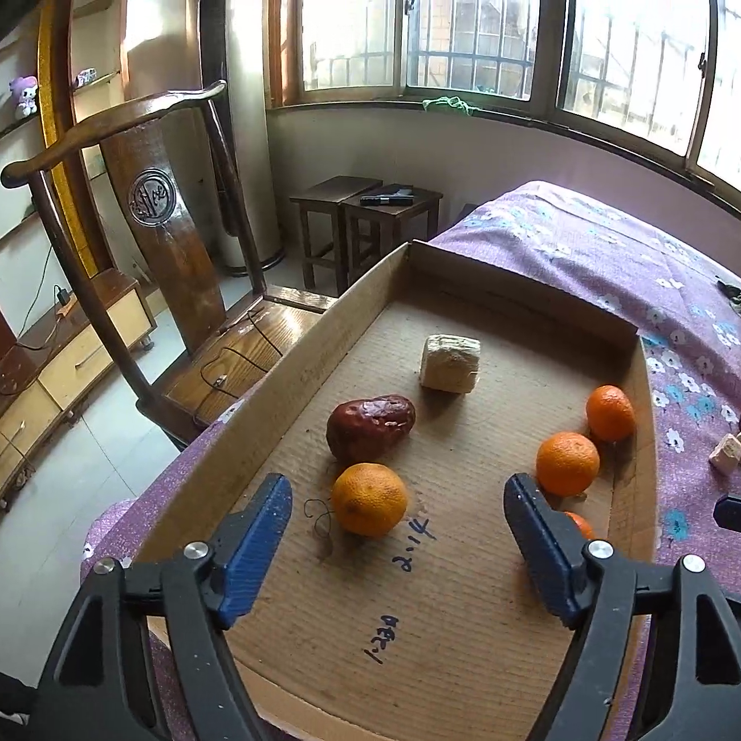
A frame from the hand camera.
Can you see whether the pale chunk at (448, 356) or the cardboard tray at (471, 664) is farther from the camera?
the pale chunk

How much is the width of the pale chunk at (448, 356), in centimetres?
around 3 centimetres

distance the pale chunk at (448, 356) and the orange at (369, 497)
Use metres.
around 0.09 metres

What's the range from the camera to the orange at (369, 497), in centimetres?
around 14 centimetres

